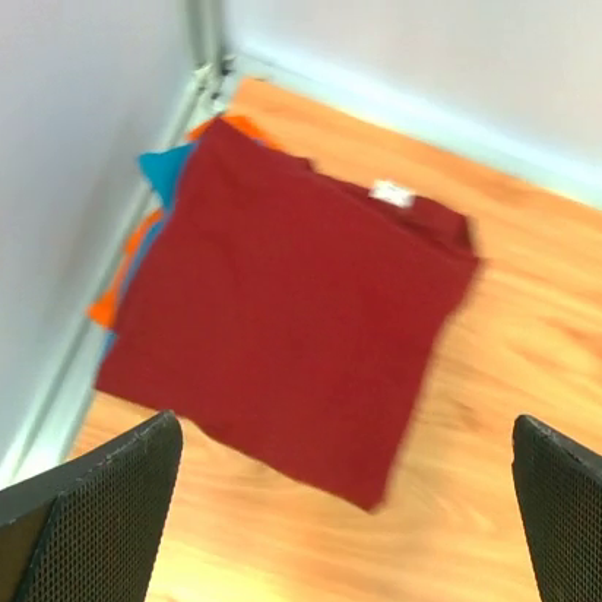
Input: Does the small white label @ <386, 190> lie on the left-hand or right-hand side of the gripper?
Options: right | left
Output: right
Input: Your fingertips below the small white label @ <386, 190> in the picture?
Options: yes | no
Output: yes
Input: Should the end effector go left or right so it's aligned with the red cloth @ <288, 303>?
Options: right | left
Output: left
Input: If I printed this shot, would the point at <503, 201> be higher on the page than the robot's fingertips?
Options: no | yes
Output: yes
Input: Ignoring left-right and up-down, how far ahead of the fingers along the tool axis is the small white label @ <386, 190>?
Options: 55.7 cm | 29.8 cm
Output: 29.8 cm
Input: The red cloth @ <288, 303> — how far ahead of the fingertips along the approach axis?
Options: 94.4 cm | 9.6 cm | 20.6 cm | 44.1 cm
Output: 20.6 cm
